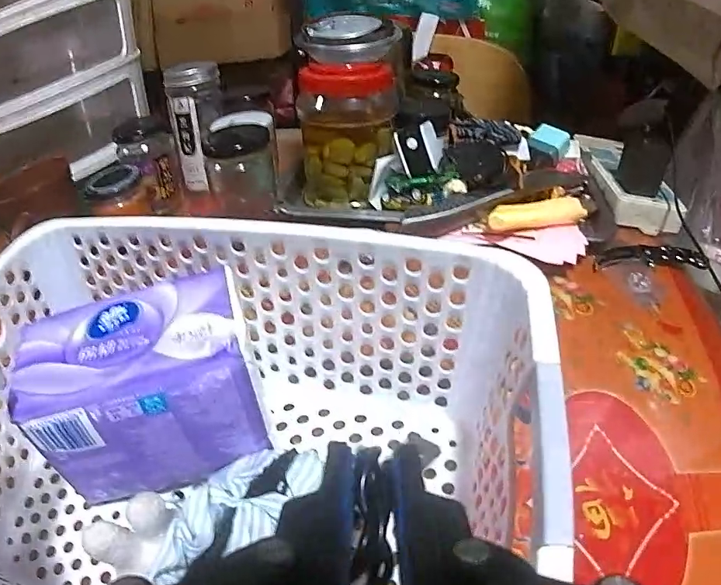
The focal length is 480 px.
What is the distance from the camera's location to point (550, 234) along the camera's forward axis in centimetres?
40.8

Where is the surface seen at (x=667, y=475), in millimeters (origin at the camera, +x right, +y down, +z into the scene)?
(202, 115, 248)

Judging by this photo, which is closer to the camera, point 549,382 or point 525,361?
point 549,382

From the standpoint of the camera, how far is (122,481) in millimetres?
218

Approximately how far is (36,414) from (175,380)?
0.07 metres

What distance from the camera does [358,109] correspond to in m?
0.41

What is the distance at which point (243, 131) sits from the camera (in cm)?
40.1

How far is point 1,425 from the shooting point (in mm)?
226

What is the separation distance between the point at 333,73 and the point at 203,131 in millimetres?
155

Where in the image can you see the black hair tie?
(372,523)

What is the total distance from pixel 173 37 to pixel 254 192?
56.5 centimetres

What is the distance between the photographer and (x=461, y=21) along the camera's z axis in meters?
0.76

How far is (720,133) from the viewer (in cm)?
51.7

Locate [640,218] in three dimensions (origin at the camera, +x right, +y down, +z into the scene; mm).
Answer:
(307, -88, 457)

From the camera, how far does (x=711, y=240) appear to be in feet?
1.80

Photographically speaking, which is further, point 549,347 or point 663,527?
point 663,527

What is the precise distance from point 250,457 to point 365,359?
0.286 feet
